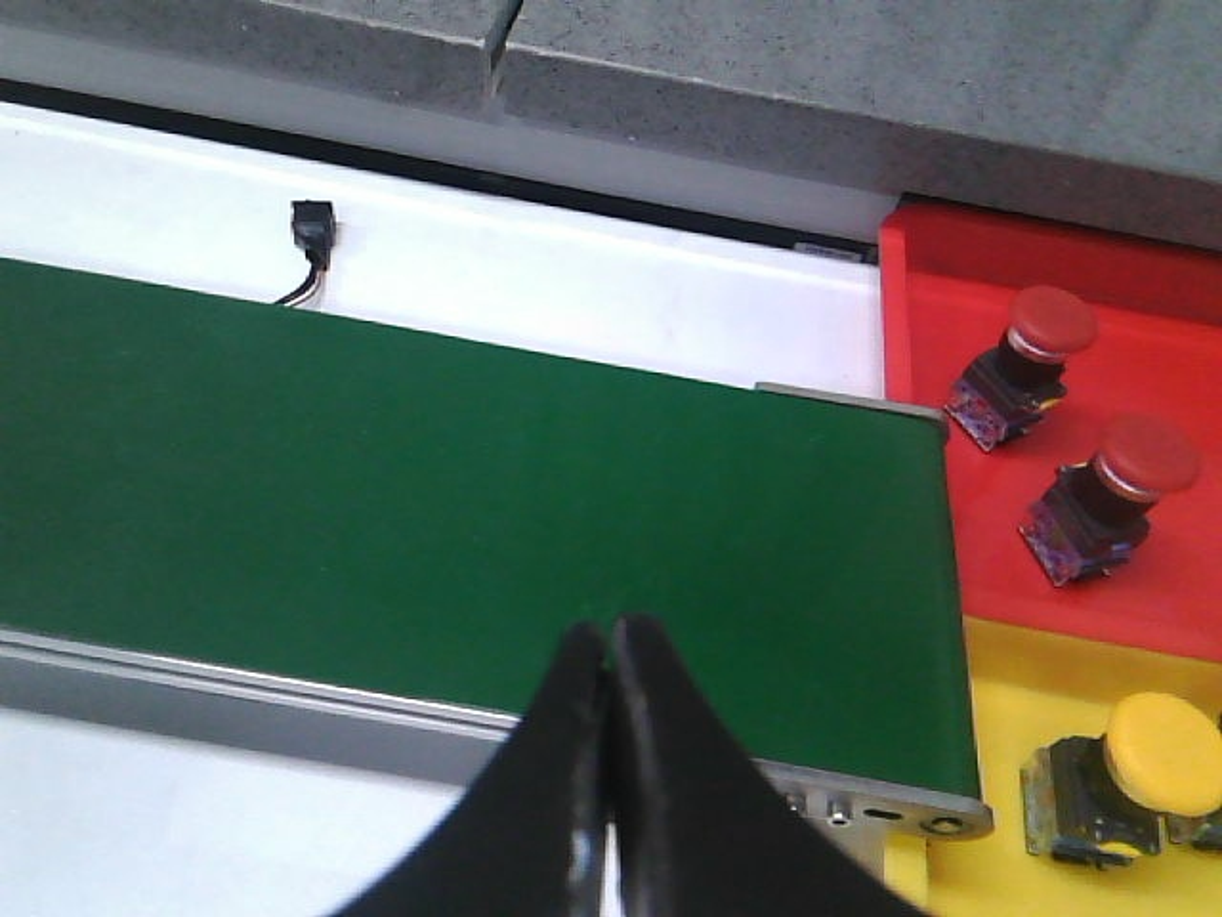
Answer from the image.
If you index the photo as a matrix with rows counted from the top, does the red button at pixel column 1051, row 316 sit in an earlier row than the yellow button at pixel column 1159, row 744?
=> yes
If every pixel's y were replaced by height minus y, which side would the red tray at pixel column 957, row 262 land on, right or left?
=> right
